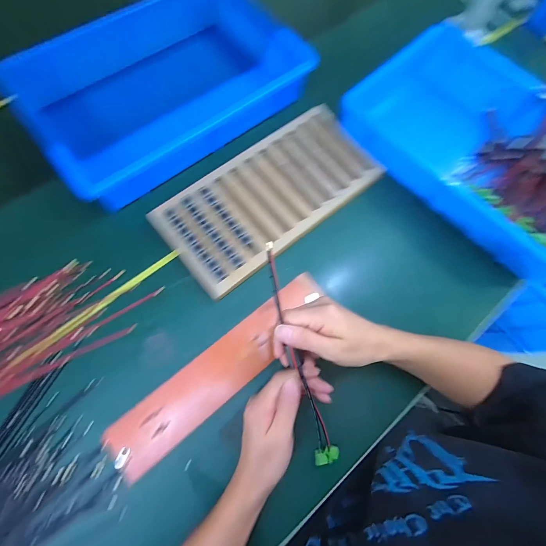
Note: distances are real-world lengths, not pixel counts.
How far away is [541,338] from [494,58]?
809mm

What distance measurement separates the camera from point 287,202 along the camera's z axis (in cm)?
45.3

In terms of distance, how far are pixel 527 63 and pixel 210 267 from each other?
2.889ft

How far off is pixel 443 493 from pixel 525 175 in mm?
499

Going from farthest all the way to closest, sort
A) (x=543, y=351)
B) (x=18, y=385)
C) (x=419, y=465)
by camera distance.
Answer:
1. (x=543, y=351)
2. (x=18, y=385)
3. (x=419, y=465)

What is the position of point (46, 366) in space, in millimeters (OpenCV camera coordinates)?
(-311, 128, 379)

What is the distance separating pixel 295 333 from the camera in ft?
0.98

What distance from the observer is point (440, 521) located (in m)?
0.23

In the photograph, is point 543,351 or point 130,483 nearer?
point 130,483

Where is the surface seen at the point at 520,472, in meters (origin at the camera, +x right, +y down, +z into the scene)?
(0.206, 0.166, 0.230)

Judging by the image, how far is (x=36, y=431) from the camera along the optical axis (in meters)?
0.35

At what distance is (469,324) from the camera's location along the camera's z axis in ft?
1.71

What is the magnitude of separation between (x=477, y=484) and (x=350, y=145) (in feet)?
1.60

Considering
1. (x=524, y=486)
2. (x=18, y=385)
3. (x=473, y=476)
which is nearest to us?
(x=524, y=486)

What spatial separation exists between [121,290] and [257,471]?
316 mm

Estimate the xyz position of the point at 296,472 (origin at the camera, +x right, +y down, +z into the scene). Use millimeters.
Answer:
(32, 268, 371)

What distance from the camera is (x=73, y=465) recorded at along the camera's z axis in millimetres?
347

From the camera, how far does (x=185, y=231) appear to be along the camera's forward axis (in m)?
0.42

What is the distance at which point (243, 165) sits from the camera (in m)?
0.47

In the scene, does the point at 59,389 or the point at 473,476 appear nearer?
the point at 473,476

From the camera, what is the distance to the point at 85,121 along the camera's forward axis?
0.51 m

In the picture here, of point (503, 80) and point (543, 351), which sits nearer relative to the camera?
point (503, 80)

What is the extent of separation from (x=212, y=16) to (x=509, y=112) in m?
0.61
